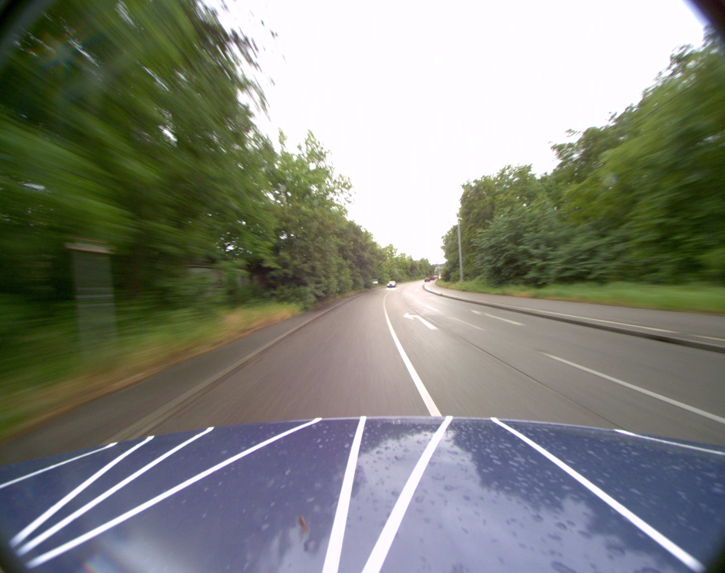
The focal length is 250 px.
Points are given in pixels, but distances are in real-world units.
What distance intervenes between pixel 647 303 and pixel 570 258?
7.17 metres

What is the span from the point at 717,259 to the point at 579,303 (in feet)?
14.3

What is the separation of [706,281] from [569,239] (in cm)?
767

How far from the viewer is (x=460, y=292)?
94.7 ft

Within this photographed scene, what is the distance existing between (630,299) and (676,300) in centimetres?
129

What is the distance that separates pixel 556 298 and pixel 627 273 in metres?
6.41

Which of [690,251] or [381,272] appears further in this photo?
[381,272]

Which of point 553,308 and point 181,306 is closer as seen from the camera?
point 181,306

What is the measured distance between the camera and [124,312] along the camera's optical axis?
5416mm

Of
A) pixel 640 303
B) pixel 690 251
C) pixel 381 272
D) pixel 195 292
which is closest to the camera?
pixel 195 292

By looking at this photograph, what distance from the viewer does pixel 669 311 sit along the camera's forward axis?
8.29 meters

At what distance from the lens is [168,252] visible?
255 inches

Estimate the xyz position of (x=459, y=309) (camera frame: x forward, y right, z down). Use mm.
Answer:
(14675, 5535, 1187)

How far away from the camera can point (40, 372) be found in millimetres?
3509

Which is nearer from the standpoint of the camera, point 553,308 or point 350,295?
point 553,308

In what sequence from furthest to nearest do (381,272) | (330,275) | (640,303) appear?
(381,272) > (330,275) > (640,303)

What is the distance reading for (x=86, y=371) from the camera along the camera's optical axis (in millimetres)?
3527

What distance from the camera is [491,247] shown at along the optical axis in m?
24.7

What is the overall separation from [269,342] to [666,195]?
18116mm

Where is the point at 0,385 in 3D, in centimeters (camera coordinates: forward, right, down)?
(302, -430, 113)

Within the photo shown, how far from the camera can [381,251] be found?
141 feet

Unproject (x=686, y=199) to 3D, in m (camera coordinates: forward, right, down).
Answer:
(10.96, 13.89, -3.85)

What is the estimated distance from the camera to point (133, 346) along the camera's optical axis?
5009 millimetres
